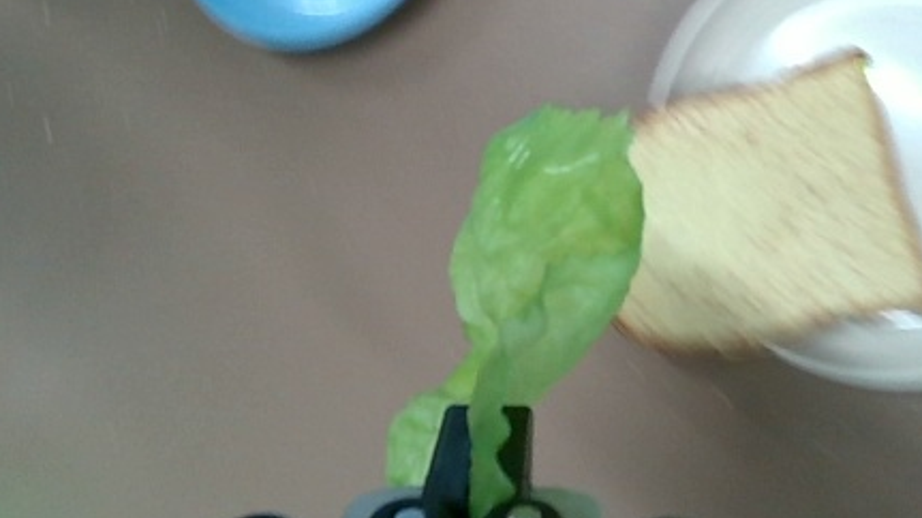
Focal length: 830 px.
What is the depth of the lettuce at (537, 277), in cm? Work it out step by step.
Physical size ≈ 7.1 cm
Edges: (470, 474), (595, 110)
Size in pixels = sqrt((595 - 470)^2 + (474 - 110)^2) = 385 px
Distance = focal length * physical size / size in pixels = 830 * 7.1 / 385 = 15.3 cm
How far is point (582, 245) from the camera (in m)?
0.15
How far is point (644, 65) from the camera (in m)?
0.41
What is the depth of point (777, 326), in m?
0.35
